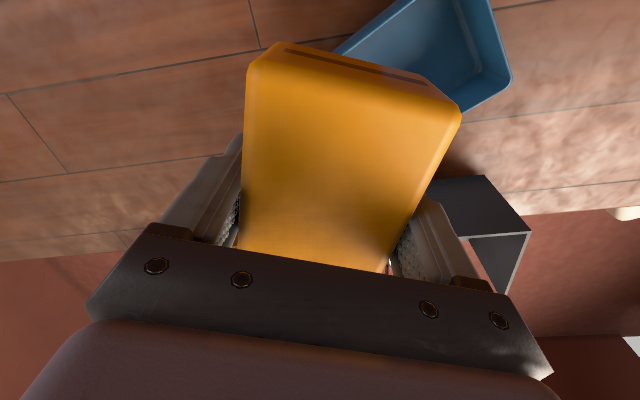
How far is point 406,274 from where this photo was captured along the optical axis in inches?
4.48

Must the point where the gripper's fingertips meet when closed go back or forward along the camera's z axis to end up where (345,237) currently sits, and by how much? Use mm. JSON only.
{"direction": "back", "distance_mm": 37}

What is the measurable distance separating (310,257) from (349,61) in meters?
0.082

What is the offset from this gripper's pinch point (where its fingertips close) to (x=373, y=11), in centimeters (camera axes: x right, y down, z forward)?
(5.9, -20.0, 16.3)

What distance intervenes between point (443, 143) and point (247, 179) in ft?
0.224

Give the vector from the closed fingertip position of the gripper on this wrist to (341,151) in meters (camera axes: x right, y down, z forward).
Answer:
(0.005, -0.001, -0.060)

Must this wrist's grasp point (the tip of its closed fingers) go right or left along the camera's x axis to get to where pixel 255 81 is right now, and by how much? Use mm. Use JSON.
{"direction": "left", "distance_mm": 21}

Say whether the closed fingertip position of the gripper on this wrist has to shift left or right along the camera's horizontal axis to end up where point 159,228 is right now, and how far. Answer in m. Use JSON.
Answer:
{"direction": "left", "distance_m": 0.047}

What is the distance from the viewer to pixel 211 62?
35.4 cm

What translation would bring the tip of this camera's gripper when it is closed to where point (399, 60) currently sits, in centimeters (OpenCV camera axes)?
(9.6, -15.7, 18.9)

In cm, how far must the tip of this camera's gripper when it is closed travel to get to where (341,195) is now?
5.2

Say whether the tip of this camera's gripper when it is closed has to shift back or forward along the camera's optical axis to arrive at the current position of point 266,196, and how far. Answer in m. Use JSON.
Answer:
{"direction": "back", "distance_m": 0.048}

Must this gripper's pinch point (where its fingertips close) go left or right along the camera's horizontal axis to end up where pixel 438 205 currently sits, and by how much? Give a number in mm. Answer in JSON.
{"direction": "right", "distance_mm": 50}

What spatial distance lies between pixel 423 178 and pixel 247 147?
62mm

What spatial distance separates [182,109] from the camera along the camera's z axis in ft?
1.283

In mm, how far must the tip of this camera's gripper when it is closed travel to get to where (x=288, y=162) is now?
59

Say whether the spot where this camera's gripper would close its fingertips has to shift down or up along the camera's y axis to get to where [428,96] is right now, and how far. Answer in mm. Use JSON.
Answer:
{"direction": "up", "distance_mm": 17}

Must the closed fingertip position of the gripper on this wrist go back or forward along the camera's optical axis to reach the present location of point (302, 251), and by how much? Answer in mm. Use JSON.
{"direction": "back", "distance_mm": 31}

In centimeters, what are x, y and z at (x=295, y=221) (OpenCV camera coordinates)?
(-1.0, 0.9, 11.1)

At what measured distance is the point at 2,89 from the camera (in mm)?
384
